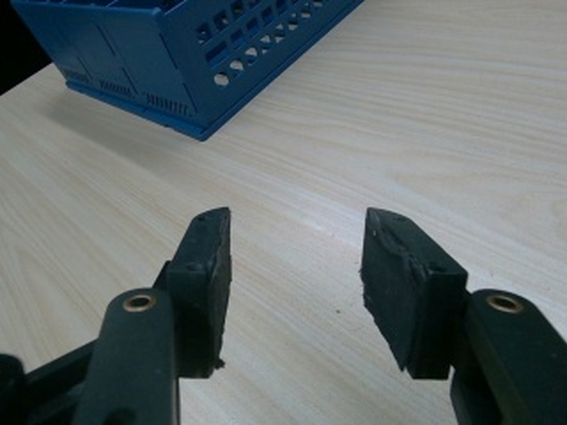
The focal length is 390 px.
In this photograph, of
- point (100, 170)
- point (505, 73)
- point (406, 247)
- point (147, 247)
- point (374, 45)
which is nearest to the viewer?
point (406, 247)

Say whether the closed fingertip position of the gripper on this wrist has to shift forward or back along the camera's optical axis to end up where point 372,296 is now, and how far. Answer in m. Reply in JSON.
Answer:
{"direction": "back", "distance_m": 0.018}

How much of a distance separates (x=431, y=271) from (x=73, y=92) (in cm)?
44.4

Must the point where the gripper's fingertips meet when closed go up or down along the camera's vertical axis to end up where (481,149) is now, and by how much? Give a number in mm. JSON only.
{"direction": "up", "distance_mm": 42}

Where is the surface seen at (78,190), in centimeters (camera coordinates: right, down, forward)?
(-15.8, -1.7, 28.8)

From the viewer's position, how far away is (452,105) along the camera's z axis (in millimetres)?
251

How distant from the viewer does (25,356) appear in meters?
0.20

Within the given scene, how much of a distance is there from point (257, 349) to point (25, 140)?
1.091 ft

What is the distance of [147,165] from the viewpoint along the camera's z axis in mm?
287

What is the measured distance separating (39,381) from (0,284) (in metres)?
0.23

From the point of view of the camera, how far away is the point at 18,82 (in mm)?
561

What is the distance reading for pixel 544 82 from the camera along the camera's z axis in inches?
9.65

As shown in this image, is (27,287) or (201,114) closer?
(27,287)

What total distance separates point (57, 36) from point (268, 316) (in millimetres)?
334

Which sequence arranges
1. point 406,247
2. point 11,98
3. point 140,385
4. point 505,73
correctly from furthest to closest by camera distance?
point 11,98 → point 505,73 → point 406,247 → point 140,385

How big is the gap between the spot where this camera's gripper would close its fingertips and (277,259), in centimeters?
9.4

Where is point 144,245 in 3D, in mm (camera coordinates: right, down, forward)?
(-86, 20, 235)

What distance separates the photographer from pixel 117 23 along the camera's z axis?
26.4cm

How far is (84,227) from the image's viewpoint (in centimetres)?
25.9

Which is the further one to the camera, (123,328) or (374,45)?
(374,45)

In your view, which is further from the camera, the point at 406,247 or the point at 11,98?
the point at 11,98

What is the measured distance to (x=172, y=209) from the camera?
9.81 inches

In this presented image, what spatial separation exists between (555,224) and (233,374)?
0.16 m

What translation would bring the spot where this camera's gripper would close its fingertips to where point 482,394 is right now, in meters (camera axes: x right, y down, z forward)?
(0.032, 0.025, -0.044)

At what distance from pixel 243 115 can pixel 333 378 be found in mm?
207

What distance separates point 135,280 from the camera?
0.22 m

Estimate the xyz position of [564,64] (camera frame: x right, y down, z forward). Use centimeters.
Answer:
(17.7, -9.4, 25.1)
